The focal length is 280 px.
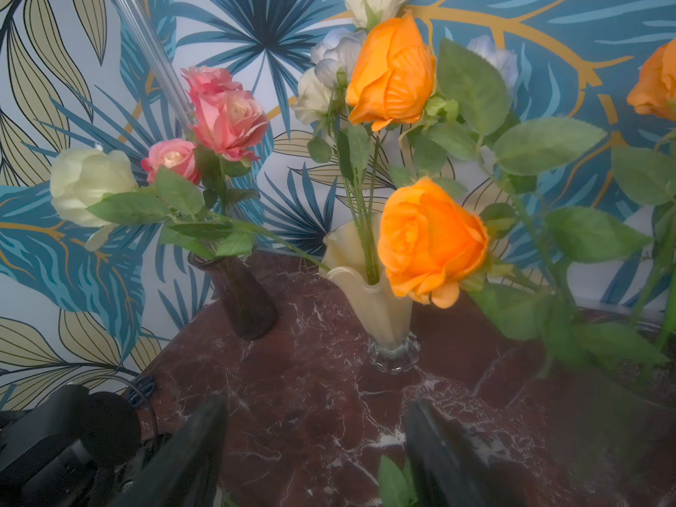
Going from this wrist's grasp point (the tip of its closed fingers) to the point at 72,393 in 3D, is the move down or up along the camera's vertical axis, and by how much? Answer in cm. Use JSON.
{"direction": "down", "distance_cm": 4.9}

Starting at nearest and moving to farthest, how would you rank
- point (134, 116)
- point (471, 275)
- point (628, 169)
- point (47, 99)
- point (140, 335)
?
1. point (471, 275)
2. point (628, 169)
3. point (47, 99)
4. point (134, 116)
5. point (140, 335)

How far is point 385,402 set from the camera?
18.04 inches

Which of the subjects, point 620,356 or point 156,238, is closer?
point 620,356

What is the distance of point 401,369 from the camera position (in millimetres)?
490

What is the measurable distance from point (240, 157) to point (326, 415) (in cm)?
38.8

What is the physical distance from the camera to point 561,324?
0.190 metres

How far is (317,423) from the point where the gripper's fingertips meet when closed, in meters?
0.417

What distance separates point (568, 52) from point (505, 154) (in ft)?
0.956

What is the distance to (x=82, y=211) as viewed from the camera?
0.734 feet

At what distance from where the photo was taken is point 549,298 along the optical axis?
19.6 cm

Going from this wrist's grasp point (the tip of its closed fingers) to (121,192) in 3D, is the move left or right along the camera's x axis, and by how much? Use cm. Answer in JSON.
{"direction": "left", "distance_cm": 18.2}

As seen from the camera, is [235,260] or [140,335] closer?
[235,260]

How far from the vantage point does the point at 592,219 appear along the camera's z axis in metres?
0.194

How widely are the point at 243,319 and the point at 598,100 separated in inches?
25.15

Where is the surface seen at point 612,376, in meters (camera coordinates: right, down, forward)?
(0.216, 0.091, 0.249)

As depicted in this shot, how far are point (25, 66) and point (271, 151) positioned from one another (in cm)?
44.9

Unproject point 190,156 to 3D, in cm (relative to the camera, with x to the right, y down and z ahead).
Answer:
(-18.4, -11.3, 33.7)

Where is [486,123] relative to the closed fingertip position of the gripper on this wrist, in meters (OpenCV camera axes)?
(0.099, -0.125, 0.090)

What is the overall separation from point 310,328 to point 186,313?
408mm

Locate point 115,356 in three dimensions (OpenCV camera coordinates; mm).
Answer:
(-523, 226, 626)

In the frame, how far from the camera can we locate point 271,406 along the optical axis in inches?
19.48

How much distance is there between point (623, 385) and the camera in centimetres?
24.2

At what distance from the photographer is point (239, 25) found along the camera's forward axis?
0.509 m

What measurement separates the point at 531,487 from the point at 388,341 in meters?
0.218

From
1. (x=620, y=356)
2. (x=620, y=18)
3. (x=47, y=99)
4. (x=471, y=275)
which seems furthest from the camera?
(x=47, y=99)

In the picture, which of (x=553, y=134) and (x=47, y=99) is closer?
(x=553, y=134)
